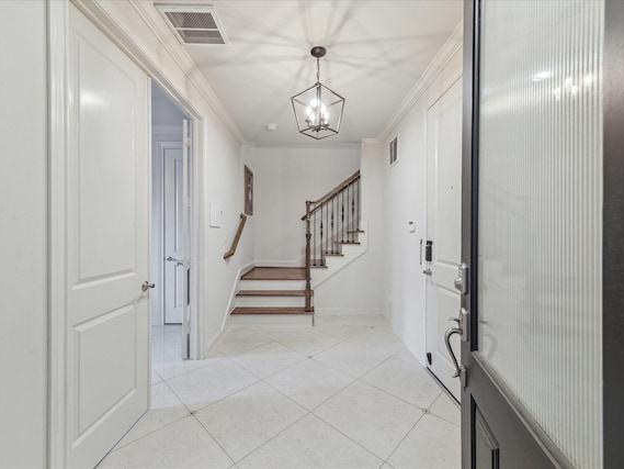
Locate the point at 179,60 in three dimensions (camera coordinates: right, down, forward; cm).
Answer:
(-99, -130, 210)

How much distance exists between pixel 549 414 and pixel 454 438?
146 cm

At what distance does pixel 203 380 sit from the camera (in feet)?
7.40

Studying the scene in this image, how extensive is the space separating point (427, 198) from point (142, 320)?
2388mm

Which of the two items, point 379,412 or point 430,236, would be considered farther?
point 430,236

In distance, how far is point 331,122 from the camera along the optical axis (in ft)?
11.3

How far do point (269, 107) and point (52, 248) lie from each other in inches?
97.4

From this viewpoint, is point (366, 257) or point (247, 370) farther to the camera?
point (366, 257)

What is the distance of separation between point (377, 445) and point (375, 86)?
2767 millimetres

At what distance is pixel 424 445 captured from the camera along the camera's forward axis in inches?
62.0

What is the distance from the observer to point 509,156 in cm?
64

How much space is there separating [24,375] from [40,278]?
1.15 ft

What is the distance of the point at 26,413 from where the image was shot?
1.04 metres

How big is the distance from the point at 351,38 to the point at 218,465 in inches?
107

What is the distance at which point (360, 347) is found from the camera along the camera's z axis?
9.48ft

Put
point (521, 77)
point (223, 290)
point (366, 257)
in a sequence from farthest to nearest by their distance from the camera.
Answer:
point (366, 257) > point (223, 290) > point (521, 77)

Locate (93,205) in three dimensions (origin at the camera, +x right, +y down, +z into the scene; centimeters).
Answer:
(-108, -14, 139)

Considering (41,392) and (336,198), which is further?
(336,198)

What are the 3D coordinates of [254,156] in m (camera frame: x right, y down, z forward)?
(-0.96, -1.32, 4.74)

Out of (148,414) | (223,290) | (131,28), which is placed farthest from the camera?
(223,290)

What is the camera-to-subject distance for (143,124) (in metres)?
1.79

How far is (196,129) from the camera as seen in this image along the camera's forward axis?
2.54 meters

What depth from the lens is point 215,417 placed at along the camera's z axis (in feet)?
5.93
